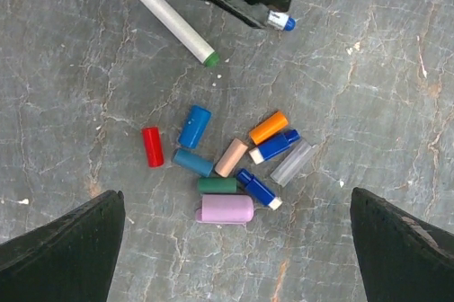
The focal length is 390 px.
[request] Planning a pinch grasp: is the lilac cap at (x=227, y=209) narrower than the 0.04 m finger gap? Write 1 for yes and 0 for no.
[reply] 1
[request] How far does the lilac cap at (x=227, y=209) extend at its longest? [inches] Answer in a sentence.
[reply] From one end to the other, the lilac cap at (x=227, y=209) is roughly 1.6 in.
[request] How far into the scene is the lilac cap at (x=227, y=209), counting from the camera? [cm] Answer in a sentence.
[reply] Looking through the camera, the lilac cap at (x=227, y=209) is about 29.7 cm away.
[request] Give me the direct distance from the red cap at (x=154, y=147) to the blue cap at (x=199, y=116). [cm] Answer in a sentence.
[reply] The 3D distance between the red cap at (x=154, y=147) and the blue cap at (x=199, y=116) comes to 4.3 cm.
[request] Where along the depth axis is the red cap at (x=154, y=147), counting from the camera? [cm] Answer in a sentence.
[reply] The range from the camera to the red cap at (x=154, y=147) is 29.8 cm.
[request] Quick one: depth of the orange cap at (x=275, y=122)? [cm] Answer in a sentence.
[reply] The orange cap at (x=275, y=122) appears at a camera distance of 30.2 cm.
